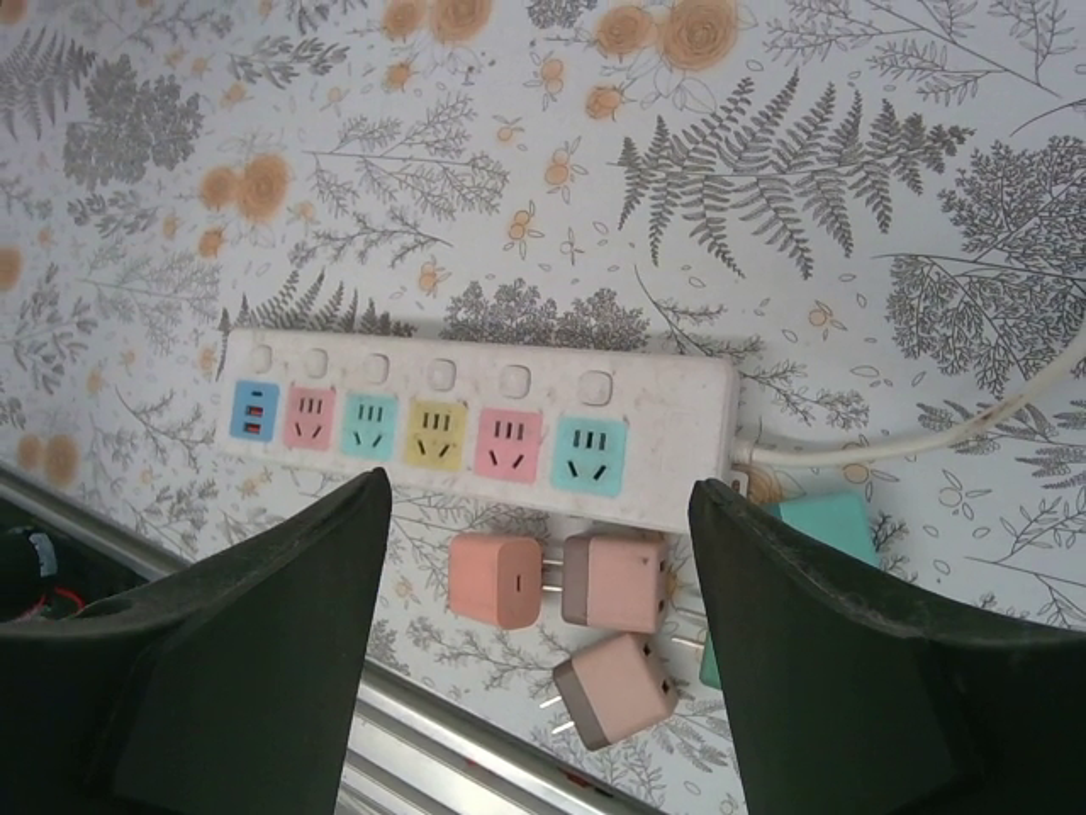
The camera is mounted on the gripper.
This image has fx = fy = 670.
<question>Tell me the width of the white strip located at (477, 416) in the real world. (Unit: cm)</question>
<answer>7.6 cm</answer>
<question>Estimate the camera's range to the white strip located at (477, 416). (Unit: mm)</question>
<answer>333 mm</answer>
